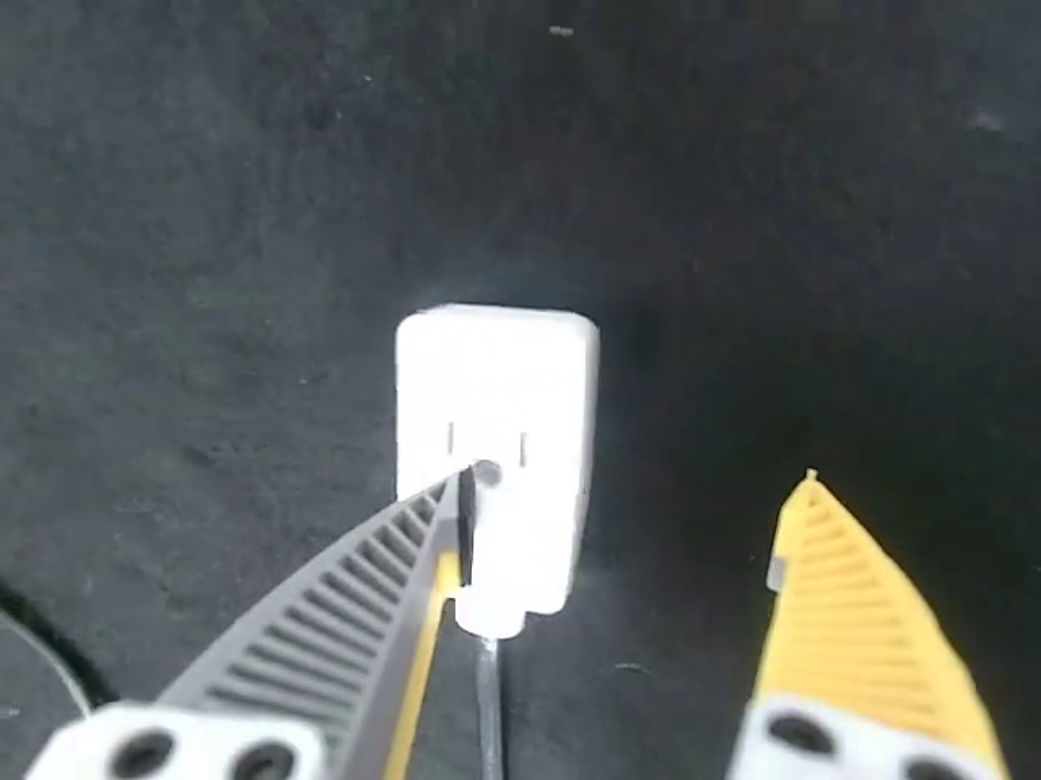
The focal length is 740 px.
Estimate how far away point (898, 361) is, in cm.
12.0
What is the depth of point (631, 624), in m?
0.137
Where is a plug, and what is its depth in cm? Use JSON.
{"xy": [496, 382], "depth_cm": 11.8}
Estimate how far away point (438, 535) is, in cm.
10.9
